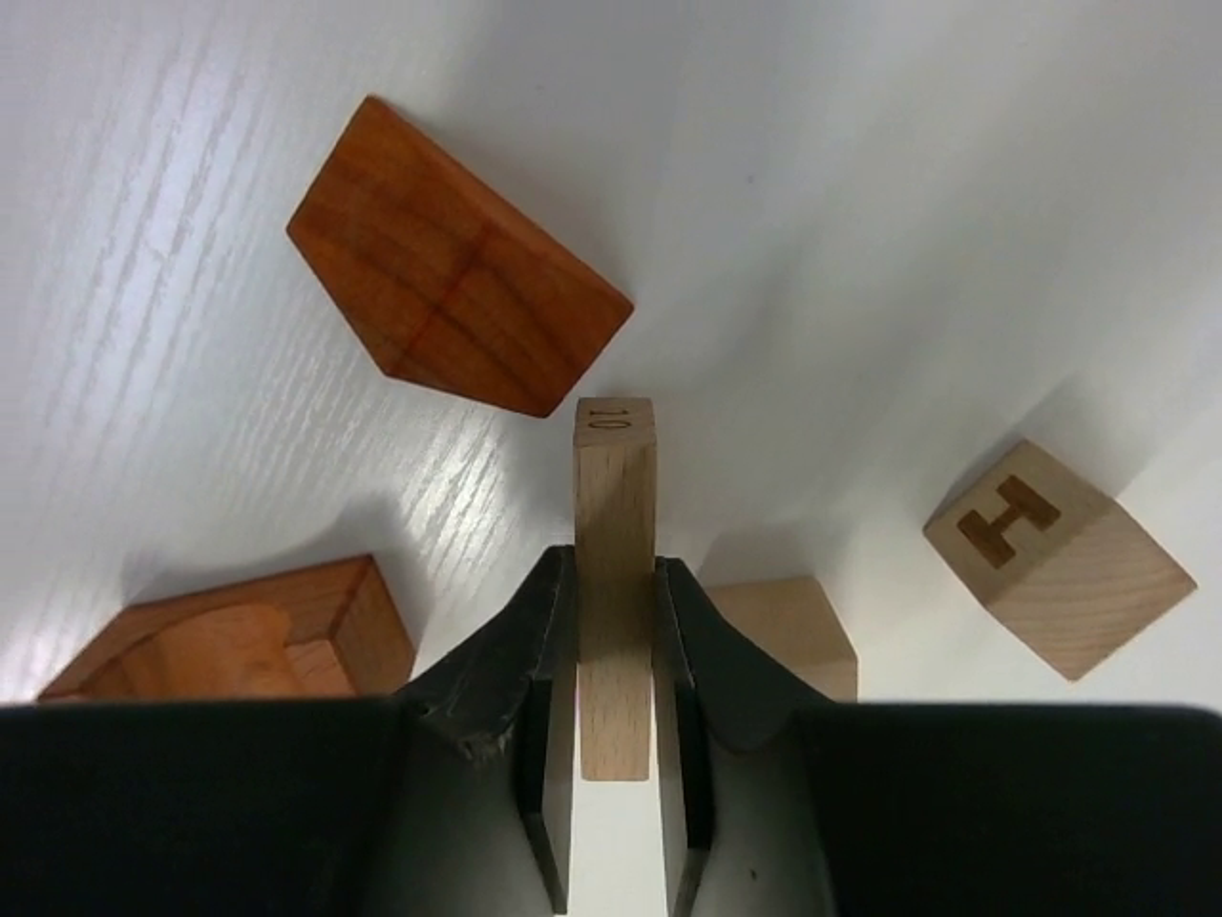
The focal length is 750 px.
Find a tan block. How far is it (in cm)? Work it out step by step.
Location: (1041, 545)
Edge pixels: (996, 616), (1116, 504)
Apparent size = sqrt((1116 - 996)^2 + (616 - 504)^2) = 164 px
Actual size ≈ 2.9 cm
Depth = focal length * actual size / apparent size = 750 * 2.9 / 164 = 13.3 cm
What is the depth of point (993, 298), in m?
0.144
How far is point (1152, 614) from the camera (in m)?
0.140
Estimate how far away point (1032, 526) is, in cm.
14.1
